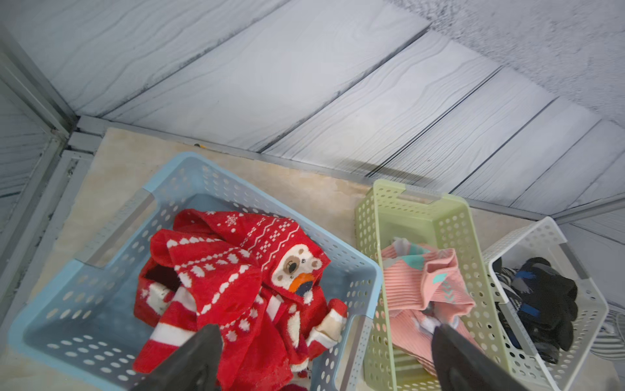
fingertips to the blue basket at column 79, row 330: 276 millimeters
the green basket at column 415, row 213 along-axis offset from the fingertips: 322 millimeters
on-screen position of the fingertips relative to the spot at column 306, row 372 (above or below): above
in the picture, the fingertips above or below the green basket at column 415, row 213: below
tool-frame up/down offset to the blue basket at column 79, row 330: down by 112 millimeters
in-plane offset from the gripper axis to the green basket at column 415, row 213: right by 191 millimeters, down by 121 millimeters
